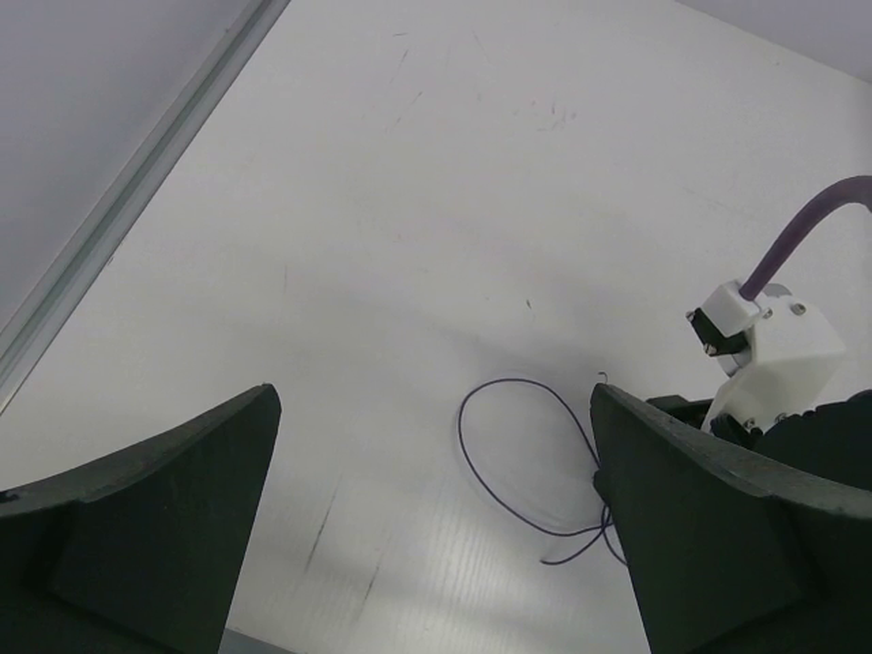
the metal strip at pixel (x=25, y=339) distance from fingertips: 36.1 cm
